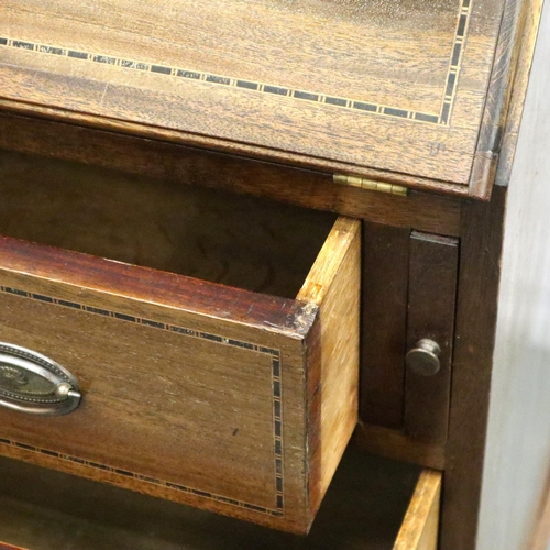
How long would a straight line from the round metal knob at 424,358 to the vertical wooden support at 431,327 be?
0.8 inches
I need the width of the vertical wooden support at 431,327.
1.0 inches
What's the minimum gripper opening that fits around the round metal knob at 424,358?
0.8 inches
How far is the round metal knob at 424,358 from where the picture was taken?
40.9 inches
